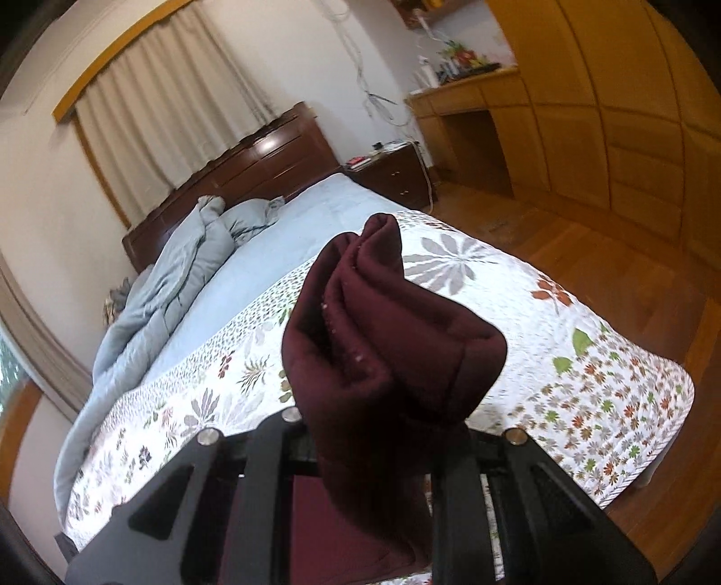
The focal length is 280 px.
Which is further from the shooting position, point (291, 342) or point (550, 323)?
point (550, 323)

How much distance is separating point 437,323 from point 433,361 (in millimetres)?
11

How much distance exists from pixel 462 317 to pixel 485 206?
5.433 ft

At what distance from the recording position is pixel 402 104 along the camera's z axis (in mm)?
1710

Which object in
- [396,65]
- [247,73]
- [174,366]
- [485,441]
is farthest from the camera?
[396,65]

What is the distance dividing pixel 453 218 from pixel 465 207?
14.2 centimetres

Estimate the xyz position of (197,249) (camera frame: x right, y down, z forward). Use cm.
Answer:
(-82.5, -23.2, 117.8)

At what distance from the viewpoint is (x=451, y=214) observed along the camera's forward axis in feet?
5.110

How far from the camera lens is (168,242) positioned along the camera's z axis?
4.247 ft

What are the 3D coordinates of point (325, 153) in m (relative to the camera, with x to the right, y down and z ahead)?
(-0.251, -0.947, 1.648)

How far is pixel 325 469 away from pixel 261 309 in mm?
641

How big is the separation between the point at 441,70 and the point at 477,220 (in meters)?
1.160

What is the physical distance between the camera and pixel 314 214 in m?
1.106

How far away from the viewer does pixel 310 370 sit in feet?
0.218

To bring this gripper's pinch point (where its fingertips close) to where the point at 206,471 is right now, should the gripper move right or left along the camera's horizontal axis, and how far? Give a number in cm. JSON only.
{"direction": "left", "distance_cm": 4.1}

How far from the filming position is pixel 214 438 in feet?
0.205

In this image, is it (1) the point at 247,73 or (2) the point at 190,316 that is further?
(1) the point at 247,73

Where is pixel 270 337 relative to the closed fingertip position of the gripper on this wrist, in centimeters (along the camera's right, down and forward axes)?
(-18.8, 4.7, 39.7)

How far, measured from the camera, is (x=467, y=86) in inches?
43.01

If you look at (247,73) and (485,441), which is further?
(247,73)

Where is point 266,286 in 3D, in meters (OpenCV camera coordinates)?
(-0.283, -0.027, 0.773)

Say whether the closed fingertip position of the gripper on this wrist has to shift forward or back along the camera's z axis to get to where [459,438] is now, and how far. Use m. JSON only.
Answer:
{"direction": "back", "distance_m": 0.062}

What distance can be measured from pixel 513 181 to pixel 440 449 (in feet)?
5.397

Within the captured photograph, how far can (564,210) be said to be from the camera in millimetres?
1053

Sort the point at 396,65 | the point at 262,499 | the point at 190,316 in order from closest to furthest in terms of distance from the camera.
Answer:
the point at 262,499, the point at 190,316, the point at 396,65

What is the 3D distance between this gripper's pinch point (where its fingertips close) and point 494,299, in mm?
257

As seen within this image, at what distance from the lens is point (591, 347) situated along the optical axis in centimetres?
20.7
